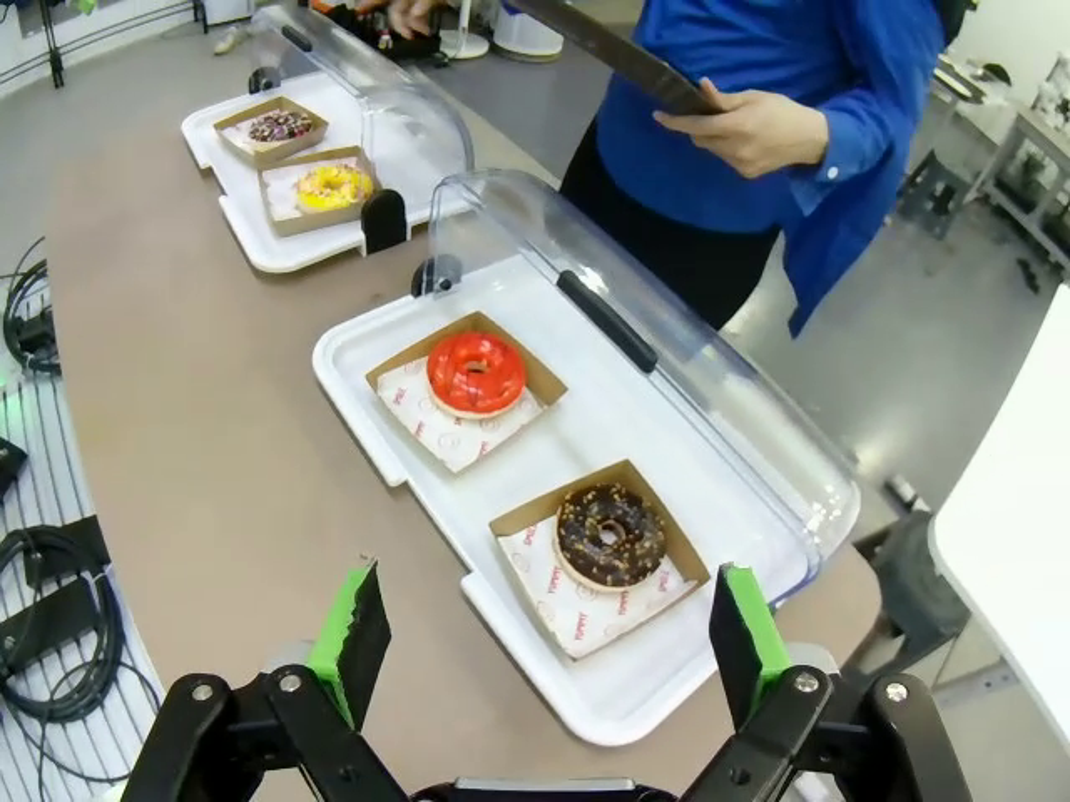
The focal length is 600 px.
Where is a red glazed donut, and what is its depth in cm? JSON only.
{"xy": [477, 375], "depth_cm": 54.8}
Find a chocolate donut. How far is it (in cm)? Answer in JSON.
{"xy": [611, 533], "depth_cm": 48.8}
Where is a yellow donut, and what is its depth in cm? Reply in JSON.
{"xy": [331, 187], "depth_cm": 68.8}
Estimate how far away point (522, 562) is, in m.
0.481
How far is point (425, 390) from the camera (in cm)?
56.4
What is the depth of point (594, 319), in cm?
39.2
